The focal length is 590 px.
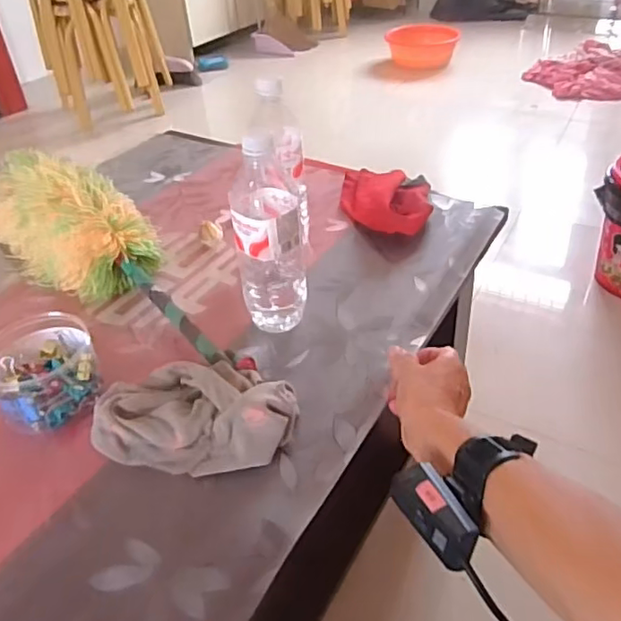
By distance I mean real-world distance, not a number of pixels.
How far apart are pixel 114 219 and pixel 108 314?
124 millimetres

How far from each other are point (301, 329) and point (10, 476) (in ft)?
1.025

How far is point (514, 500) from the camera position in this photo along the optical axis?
381mm

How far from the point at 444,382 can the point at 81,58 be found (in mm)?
2474

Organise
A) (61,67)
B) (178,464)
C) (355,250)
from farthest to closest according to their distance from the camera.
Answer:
(61,67), (355,250), (178,464)

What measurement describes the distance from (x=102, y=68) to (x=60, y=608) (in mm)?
2480

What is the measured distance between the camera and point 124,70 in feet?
8.234

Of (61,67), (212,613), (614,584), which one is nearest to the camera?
(614,584)

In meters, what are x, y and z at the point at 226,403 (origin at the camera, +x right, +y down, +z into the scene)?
(-0.075, 0.082, 0.548)

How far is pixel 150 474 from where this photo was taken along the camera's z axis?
541 mm

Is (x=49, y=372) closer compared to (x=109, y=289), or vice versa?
(x=49, y=372)

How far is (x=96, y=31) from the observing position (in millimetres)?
2384

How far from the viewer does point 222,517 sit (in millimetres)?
500

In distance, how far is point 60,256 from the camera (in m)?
0.758

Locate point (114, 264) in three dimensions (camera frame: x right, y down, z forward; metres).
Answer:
(-0.236, -0.059, 0.725)

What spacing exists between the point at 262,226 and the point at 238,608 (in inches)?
12.79

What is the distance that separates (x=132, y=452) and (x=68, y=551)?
8.9 centimetres

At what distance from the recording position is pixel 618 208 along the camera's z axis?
1332 mm

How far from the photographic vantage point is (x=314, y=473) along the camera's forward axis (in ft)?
1.744

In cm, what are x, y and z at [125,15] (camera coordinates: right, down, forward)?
(-77.5, -124.5, 240.6)

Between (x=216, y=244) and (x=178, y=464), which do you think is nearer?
(x=178, y=464)

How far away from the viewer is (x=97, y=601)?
462 millimetres

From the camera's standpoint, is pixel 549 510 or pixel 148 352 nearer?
pixel 549 510
